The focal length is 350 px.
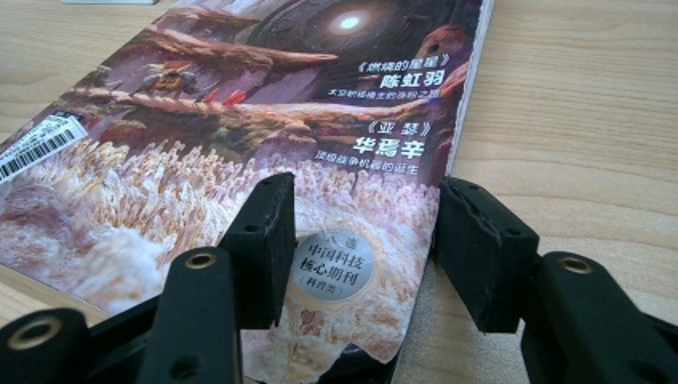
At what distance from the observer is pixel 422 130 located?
107 millimetres

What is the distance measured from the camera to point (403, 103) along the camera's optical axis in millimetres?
119

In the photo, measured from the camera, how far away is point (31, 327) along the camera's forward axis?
0.05 metres

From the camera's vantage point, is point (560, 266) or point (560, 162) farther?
point (560, 162)

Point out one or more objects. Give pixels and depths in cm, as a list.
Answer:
- magazine [264,103]: 14.3 cm

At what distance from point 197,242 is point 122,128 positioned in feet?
0.26

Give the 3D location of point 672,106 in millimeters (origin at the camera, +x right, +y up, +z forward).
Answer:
(132, 34, 136)

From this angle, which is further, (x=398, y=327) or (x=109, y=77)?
(x=109, y=77)

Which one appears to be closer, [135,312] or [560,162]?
[135,312]

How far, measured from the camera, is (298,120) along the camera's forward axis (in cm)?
13.0

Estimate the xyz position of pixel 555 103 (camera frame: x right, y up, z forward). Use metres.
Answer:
(0.090, 0.037, 0.144)

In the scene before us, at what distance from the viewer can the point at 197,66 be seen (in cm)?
17.2

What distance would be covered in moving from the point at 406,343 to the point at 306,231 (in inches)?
1.61

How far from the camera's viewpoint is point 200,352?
4.7 cm

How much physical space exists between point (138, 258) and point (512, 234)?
10.0 centimetres

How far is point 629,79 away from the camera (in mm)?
147

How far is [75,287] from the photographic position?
0.11 m
